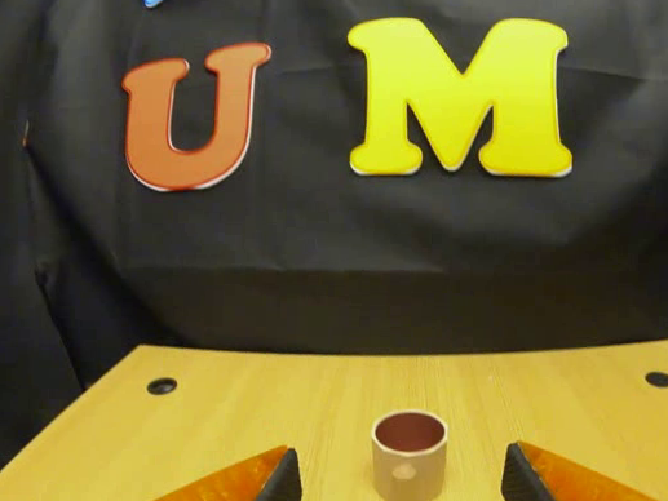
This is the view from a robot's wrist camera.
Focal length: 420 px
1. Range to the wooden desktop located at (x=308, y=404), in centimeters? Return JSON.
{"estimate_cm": 52}
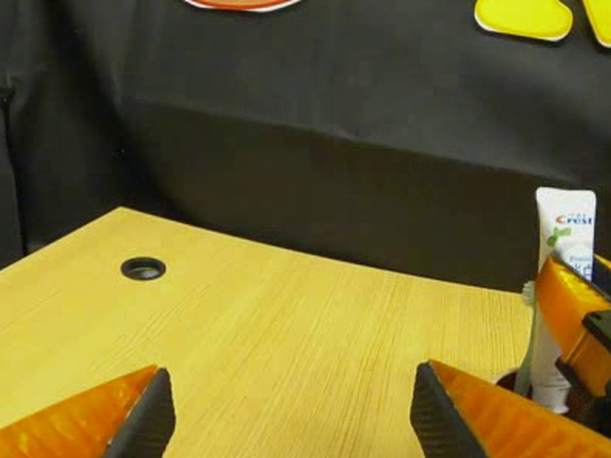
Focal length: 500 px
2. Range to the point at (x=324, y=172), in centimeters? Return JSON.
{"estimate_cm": 55}
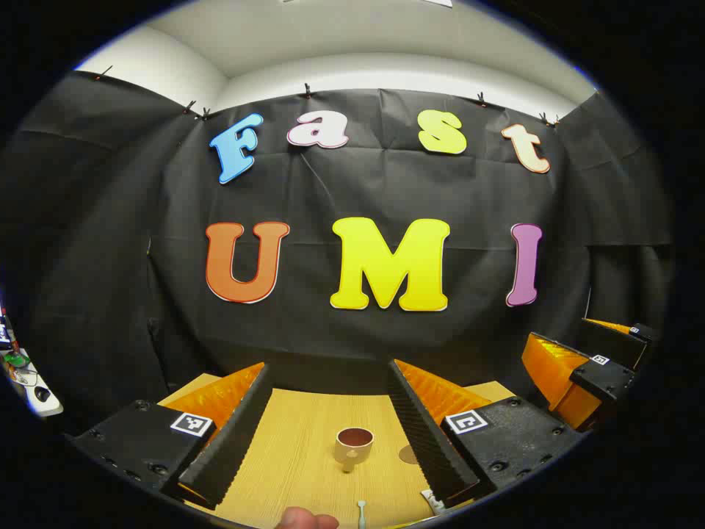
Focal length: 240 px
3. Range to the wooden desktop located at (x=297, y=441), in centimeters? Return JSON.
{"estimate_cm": 36}
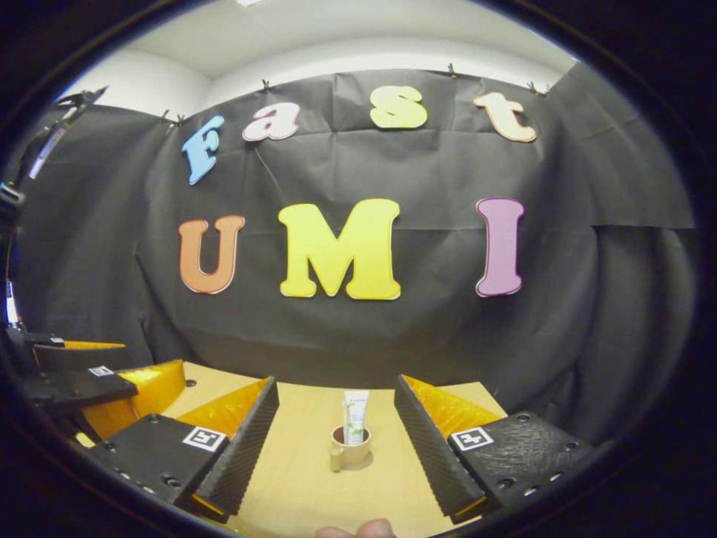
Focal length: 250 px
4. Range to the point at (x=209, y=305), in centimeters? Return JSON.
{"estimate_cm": 68}
